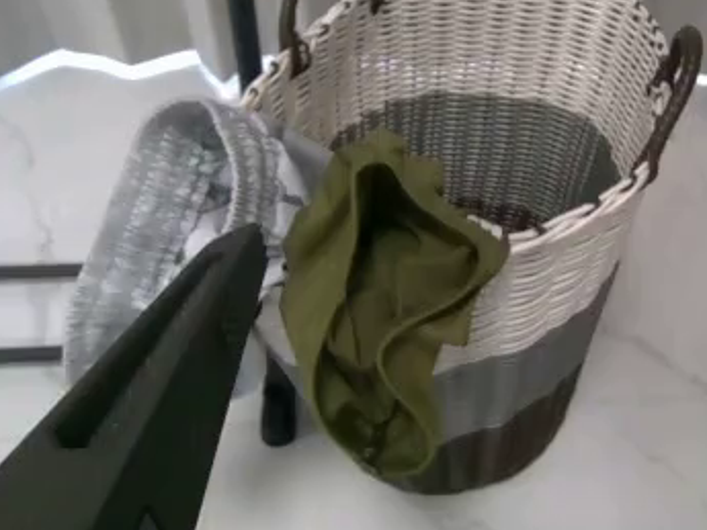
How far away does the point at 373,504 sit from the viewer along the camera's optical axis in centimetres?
76.4

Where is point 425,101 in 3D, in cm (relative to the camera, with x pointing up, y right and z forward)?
(18.4, 8.2, 73.7)

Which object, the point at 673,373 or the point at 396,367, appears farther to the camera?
the point at 673,373

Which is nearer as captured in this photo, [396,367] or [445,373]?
[396,367]

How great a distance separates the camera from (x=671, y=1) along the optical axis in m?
1.206

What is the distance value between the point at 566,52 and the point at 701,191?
57.9cm

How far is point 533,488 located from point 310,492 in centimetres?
26.1

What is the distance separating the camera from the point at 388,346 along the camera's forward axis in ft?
1.175

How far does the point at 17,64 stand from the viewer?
1.333m

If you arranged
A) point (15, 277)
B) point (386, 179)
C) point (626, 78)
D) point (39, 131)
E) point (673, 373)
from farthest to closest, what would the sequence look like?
point (39, 131) > point (15, 277) > point (673, 373) > point (626, 78) > point (386, 179)

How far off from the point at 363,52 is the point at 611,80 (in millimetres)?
276

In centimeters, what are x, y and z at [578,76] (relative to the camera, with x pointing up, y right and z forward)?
(21.2, 25.3, 70.8)

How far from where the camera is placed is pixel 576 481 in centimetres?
76.3

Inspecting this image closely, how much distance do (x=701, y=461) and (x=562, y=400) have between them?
0.857 ft

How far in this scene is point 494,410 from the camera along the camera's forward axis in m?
0.565

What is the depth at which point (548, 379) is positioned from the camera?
573 mm

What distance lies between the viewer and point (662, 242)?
102.2 cm

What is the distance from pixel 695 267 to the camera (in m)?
0.986

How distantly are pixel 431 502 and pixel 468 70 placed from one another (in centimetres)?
49.3

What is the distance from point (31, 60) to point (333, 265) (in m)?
1.207

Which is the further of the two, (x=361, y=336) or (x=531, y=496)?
(x=531, y=496)

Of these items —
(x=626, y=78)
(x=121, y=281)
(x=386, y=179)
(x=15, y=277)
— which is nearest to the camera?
(x=386, y=179)

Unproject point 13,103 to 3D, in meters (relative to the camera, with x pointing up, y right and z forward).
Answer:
(0.288, -0.593, 1.273)
